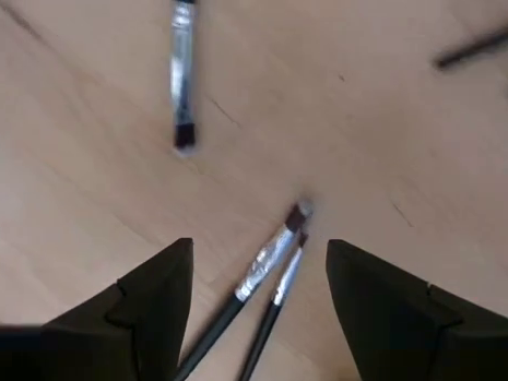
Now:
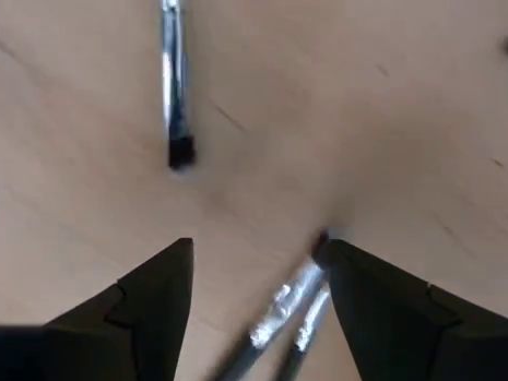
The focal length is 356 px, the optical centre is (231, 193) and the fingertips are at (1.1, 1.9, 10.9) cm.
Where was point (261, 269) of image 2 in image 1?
[245, 233]
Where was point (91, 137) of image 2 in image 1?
[113, 121]
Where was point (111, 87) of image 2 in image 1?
[132, 82]
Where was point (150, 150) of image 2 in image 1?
[159, 133]
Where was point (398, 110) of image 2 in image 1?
[356, 108]
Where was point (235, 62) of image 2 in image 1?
[229, 67]
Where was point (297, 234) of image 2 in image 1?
[275, 204]
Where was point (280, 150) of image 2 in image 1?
[262, 135]
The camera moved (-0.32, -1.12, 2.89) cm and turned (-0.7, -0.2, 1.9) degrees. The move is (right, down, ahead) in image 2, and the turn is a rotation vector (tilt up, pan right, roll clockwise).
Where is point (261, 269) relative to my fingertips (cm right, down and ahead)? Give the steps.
Match in image 1: (245, 233)
Lens distortion: small
With the camera's turn undone = (245, 233) rotated by (0.7, 0.2, -1.9) degrees = (247, 228)
Shift in y = 228 − 269 = -41 px
Pixels from centre = 228 − 193 = 35 px
Depth = (focal length × move down − pixels from centre × move ahead) ÷ shift = (356 × (-1.12) − 35 × 2.89) ÷ (-41) = (-398.72 − 101.15) ÷ (-41) = -499.87 ÷ (-41) = 12.2 cm
Right of the camera = (x − centre x) × depth ÷ focal length = (261 − 231) × 12.2 ÷ 356 = 1.0 cm
Down from the camera = (y − centre y) × depth ÷ focal length = (269 − 193) × 12.2 ÷ 356 = 2.6 cm
From the fingertips = (right, down, depth) − fingertips = (1.0, 2.6, 12.2) − (1.1, 1.9, 10.9) = (-0.1, 0.7, 1.3) cm
Would closing now pinch that exact spot? maybe
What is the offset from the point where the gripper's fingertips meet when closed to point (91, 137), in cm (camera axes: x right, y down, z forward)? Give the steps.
Match in image 1: (113, 121)
Lens distortion: small
With the camera's turn undone = (113, 121) rotated by (0.7, 0.2, -1.9) degrees = (112, 120)
Shift in x = 112 − 91 = 21 px
Pixels from centre = 112 − 231 = -119 px
Depth = (focal length × move right − pixels from centre × move ahead) ÷ shift = (356 × (-0.32) − (-119) × 2.89) ÷ 21 = (-113.92 − (-343.91)) ÷ 21 = 229.99 ÷ 21 = 11.0 cm
Right of the camera = (x − centre x) × depth ÷ focal length = (91 − 231) × 11.0 ÷ 356 = -4.3 cm
Down from the camera = (y − centre y) × depth ÷ focal length = (137 − 193) × 11.0 ÷ 356 = -1.7 cm
From the fingertips = (right, down, depth) − fingertips = (-4.3, -1.7, 11.0) − (1.1, 1.9, 10.9) = (-5.4, -3.6, 0.1) cm
Would closing now pinch that exact spot? no
